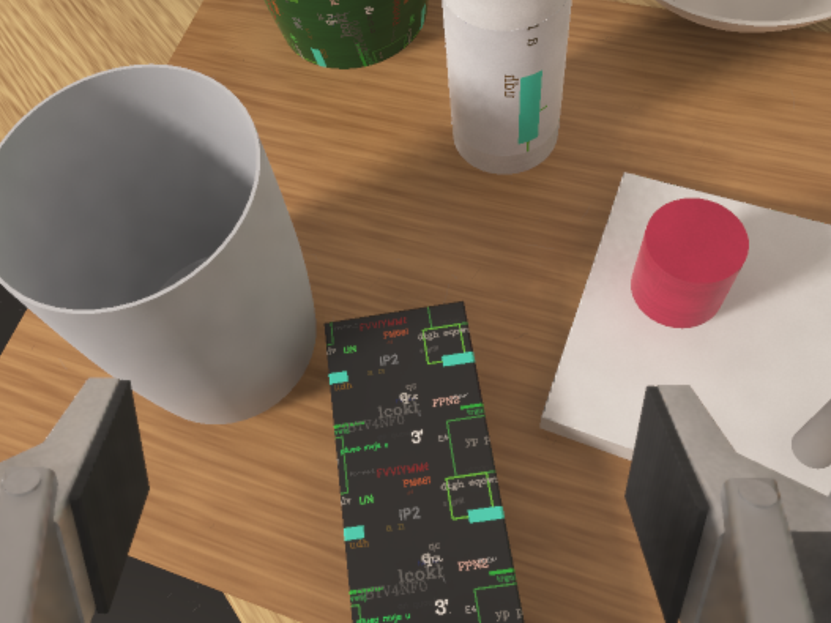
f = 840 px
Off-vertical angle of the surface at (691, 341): 90 deg
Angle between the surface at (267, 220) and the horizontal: 90 deg
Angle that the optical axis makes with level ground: 65 deg
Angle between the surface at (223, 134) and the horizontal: 89 deg
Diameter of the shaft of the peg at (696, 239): 3.5 cm
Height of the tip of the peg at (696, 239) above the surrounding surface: 3.9 cm
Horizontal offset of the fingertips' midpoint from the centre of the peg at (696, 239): 14.7 cm
